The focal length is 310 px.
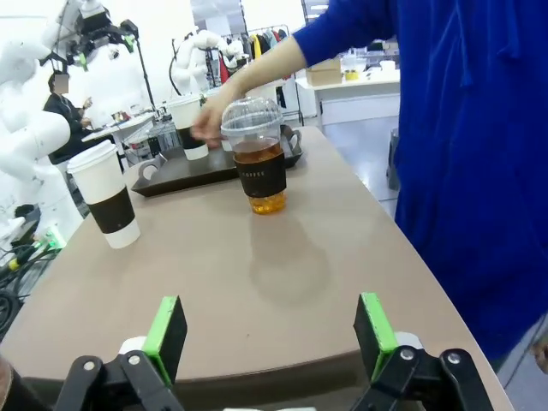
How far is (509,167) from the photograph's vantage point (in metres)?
0.264

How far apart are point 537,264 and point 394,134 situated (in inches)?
82.94

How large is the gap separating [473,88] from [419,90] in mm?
100

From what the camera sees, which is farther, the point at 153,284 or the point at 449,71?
the point at 153,284

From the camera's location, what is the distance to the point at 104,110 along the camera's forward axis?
2.333 metres

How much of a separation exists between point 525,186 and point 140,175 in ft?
2.455

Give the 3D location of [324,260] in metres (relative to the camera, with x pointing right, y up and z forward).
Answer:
(0.060, -0.057, 0.372)

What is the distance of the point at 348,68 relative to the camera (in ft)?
6.109

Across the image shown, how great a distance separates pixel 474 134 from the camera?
290 millimetres

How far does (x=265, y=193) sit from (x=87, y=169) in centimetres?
27.3

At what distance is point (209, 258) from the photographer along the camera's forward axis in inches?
16.37

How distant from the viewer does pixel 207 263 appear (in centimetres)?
40.6

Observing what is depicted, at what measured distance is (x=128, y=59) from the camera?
225.9 cm

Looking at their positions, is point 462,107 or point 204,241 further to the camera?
point 204,241

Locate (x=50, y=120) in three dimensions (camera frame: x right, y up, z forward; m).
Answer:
(-0.643, 0.268, 0.697)

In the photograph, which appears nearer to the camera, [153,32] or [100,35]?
[100,35]

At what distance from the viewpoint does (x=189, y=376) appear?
0.253m
